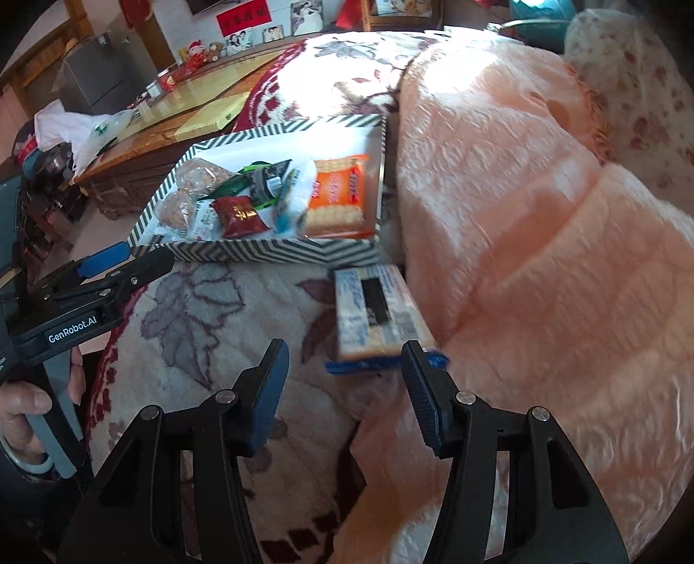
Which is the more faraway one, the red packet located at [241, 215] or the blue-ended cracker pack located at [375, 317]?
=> red packet
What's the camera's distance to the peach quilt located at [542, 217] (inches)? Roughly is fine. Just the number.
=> 5
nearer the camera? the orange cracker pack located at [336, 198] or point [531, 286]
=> point [531, 286]
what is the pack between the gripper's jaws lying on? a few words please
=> a flower-patterned blanket
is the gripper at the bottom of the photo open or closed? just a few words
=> it's open
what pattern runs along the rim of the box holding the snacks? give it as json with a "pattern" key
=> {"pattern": "diagonal stripes"}
